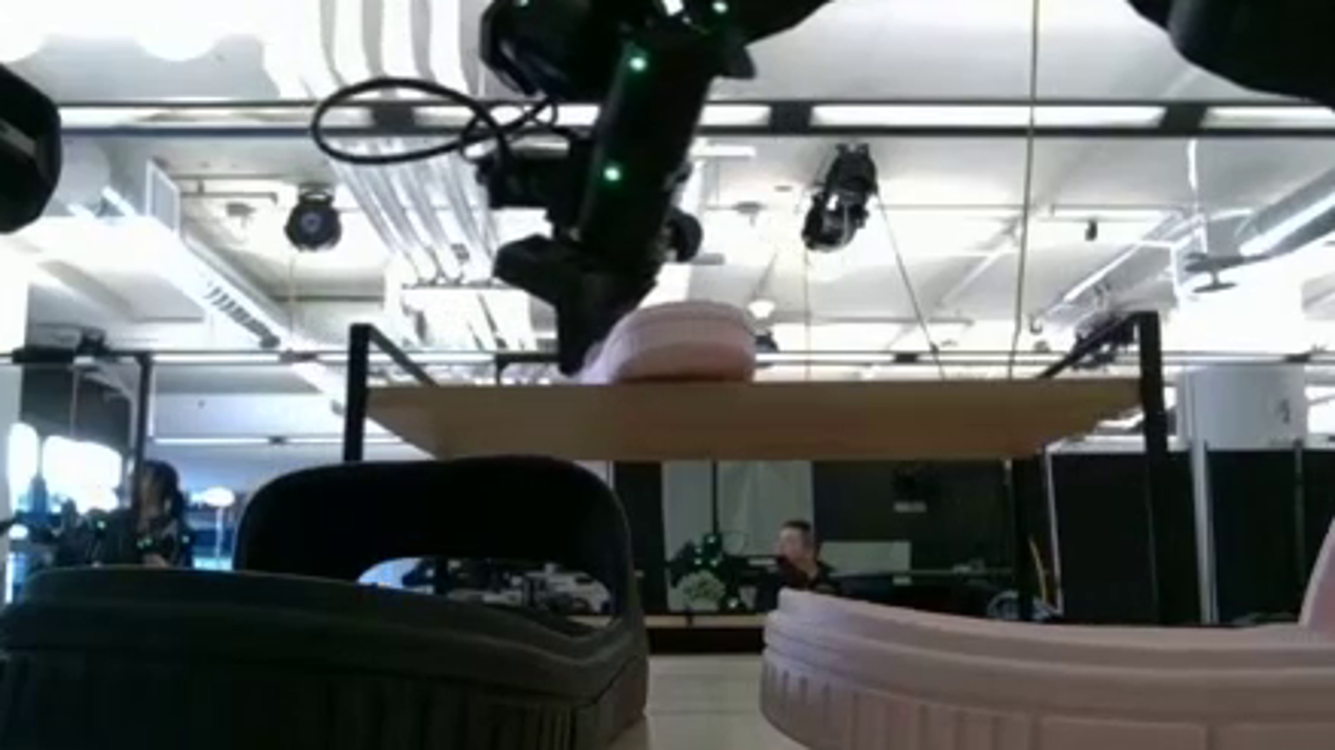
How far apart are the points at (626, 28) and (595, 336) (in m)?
0.172
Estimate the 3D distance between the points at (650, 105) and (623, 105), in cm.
1.6
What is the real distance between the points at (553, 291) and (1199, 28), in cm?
33.0
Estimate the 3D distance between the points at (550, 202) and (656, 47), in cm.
10.8
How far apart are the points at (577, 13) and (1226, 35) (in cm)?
31.7
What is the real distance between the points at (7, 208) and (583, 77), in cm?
30.1
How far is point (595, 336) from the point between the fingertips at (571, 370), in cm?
4.2
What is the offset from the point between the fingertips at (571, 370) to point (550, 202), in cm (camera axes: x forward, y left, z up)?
-6.4, 0.9, 9.0
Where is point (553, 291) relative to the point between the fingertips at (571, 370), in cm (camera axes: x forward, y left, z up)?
-12.4, 0.3, 2.6
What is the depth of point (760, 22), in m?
0.546
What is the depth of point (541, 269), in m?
0.521
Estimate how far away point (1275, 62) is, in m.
0.448
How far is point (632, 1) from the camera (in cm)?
54.8
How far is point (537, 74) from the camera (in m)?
0.567
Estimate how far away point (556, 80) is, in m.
0.560
